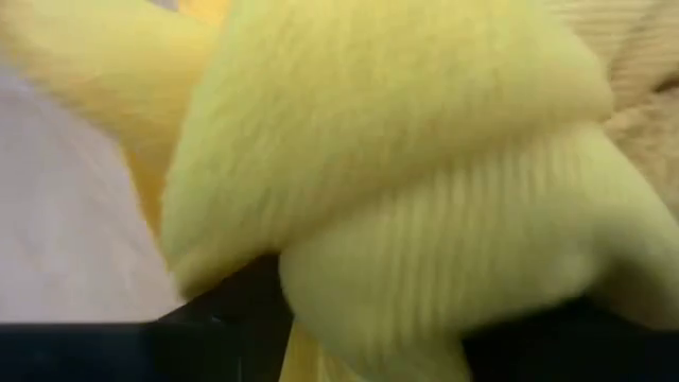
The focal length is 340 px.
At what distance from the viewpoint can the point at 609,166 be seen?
0.210ft

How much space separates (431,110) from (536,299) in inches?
1.58

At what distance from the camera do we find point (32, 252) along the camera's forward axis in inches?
9.01

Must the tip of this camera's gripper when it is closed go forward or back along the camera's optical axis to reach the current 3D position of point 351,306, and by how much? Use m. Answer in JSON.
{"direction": "back", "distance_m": 0.041}

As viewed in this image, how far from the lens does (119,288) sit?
22.0 centimetres

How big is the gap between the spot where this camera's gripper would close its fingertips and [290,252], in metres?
0.041

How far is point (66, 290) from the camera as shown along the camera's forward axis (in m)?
0.225

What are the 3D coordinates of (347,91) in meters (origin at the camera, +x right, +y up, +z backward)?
(0.001, 0.020, -0.069)

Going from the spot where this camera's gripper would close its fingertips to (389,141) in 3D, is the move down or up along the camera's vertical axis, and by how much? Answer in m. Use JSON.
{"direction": "up", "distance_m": 0.029}

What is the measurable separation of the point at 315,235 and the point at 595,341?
50mm

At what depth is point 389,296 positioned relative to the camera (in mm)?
66

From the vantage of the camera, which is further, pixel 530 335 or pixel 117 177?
pixel 117 177

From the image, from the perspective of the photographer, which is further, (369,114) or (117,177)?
(117,177)

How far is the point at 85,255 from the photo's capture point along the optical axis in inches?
8.80

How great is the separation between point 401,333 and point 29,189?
10.96 inches

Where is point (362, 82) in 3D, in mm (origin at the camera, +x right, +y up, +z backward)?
(4, 22, -69)

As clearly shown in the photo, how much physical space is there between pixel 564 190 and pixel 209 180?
0.232 ft

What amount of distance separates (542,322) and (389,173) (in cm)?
3.9

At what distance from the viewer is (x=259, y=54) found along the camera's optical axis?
0.074 m

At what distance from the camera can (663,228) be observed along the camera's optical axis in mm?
63

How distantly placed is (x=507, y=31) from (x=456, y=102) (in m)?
0.018

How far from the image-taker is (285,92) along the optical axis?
0.072 metres

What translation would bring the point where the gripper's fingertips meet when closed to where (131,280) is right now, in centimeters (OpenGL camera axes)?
(-14.6, -3.7, -11.0)

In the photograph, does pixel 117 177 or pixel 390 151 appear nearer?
pixel 390 151

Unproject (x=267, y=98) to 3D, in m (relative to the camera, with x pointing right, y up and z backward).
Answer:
(-0.016, 0.020, -0.073)
